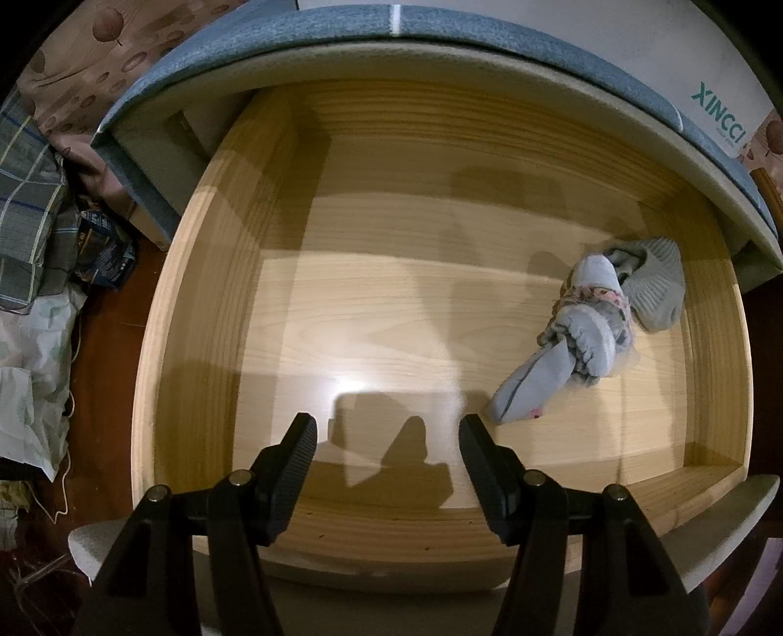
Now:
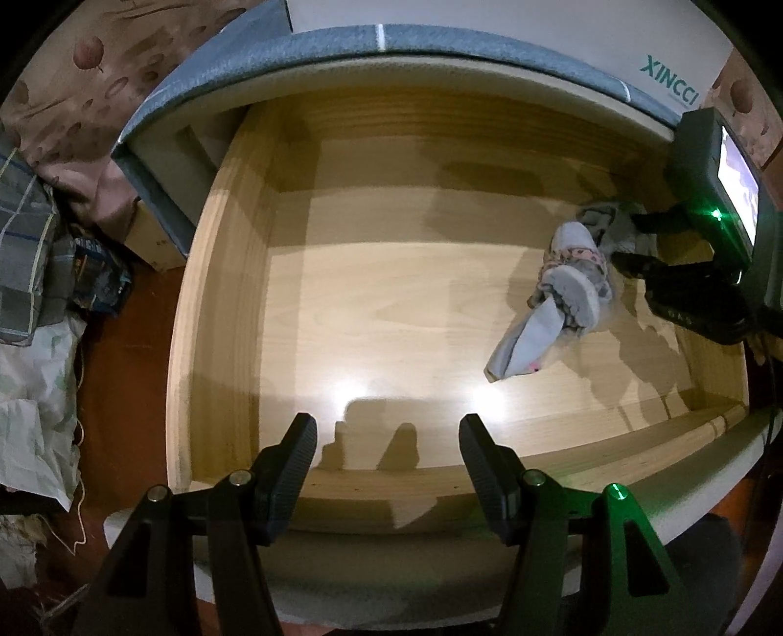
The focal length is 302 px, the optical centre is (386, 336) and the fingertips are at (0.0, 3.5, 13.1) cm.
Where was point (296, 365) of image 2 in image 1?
[277, 384]
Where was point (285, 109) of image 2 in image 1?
[292, 98]
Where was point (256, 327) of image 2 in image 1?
[239, 333]
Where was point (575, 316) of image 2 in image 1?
[587, 363]
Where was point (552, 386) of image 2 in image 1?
[551, 434]
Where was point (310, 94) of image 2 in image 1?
[310, 84]
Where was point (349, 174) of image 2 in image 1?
[358, 175]
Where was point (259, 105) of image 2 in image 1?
[257, 93]
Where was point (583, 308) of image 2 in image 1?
[597, 356]
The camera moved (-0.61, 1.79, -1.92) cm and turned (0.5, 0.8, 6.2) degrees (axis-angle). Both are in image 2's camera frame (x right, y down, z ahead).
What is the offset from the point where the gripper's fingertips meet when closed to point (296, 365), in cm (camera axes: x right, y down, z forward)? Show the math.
Same point in image 1: (277, 384)
Lens distortion: small
Without the rotation = (277, 384) rotated by (-0.5, -0.8, -6.2) degrees = (278, 399)
Shift in y = 399 - 365 = 34 px
Pixels from centre = 399 - 336 = 63 px
Depth = (focal length * move down - pixels from centre * move ahead) / shift = (302 * 1.79 - 63 * (-1.92)) / 34 = (540.58 - (-120.96)) / 34 = 661.54 / 34 = 19.5 cm
Right of the camera: about -6.0 cm
Down from the camera: about 2.0 cm
Offset = (right, down, depth) - fingertips = (-6.0, 2.0, 19.5) - (0.0, 3.5, 13.1) = (-6.0, -1.5, 6.4) cm
Between the fingers? no
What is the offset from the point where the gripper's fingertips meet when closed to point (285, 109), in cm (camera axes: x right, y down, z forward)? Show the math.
Same point in image 1: (292, 98)
Lens distortion: too large to triangulate
Depth: about 19.6 cm
Right of the camera: about -8.8 cm
Down from the camera: about -19.7 cm
Offset = (right, down, depth) - fingertips = (-8.8, -19.7, 19.6) - (0.0, 3.5, 13.1) = (-8.8, -23.2, 6.5) cm
Between the fingers? no
